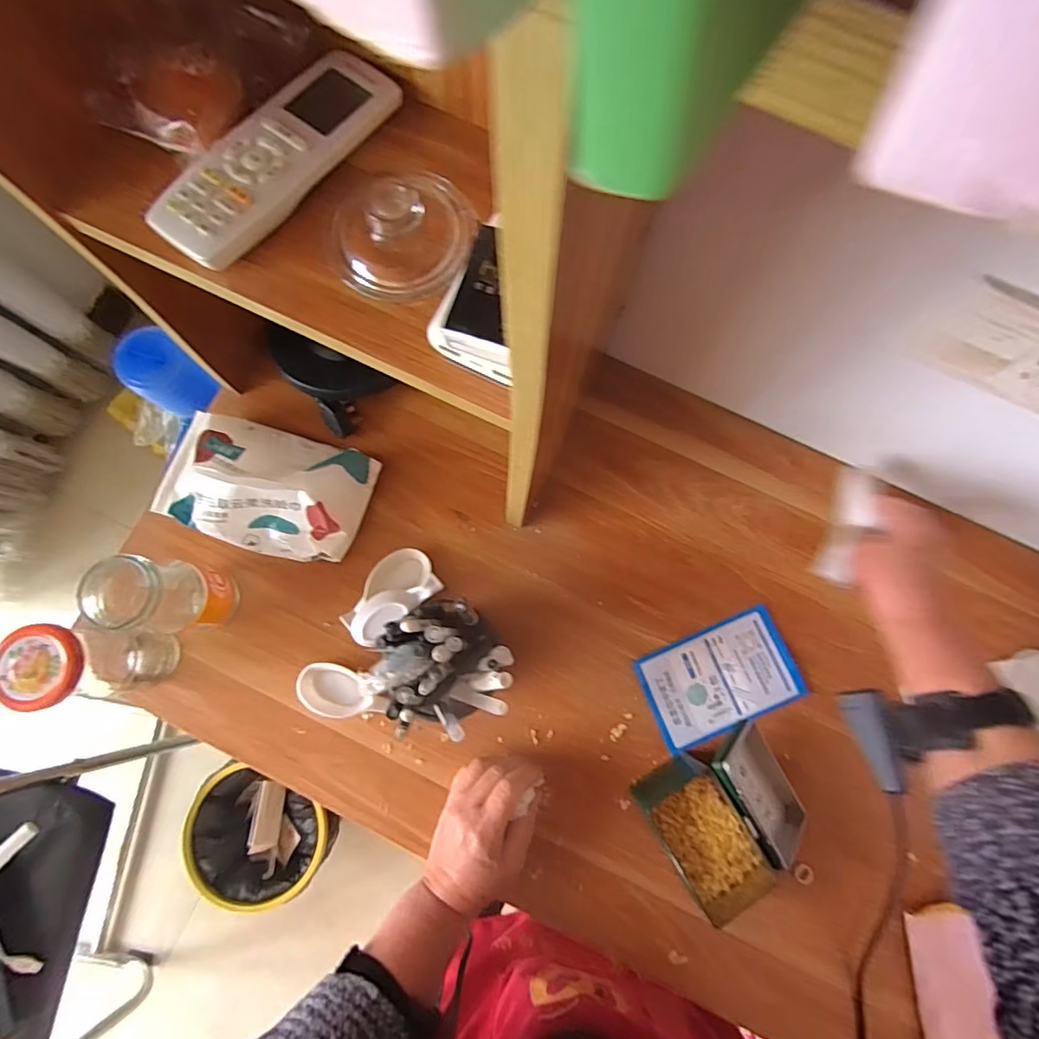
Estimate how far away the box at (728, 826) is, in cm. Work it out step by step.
Opposite edges: (674, 756), (761, 899)
Physical size across the line of sight: about 13.9 cm
Size in pixels = sqrt((761 - 674)^2 + (899 - 756)^2) = 167 px
Focal length: about 530 px
Distance from the camera = focal length * physical size / size in pixels = 530 * 13.9 / 167 = 44.1 cm
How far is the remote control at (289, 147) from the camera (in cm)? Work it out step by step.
Opposite edges: (180, 251), (370, 64)
Physical size across the line of sight: about 15.1 cm
Size in pixels = sqrt((370 - 180)^2 + (251 - 64)^2) = 267 px
Distance from the camera = focal length * physical size / size in pixels = 530 * 15.1 / 267 = 30.0 cm
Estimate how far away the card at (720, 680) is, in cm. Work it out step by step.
Opposite edges: (650, 710), (788, 647)
Physical size across the line of sight: about 13.9 cm
Size in pixels = sqrt((788 - 650)^2 + (710 - 647)^2) = 152 px
Distance from the camera = focal length * physical size / size in pixels = 530 * 13.9 / 152 = 48.5 cm
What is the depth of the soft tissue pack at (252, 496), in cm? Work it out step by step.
Opposite edges: (169, 464), (364, 517)
Physical size across the line of sight: about 18.6 cm
Size in pixels = sqrt((364 - 169)^2 + (517 - 464)^2) = 202 px
Distance from the camera = focal length * physical size / size in pixels = 530 * 18.6 / 202 = 48.8 cm
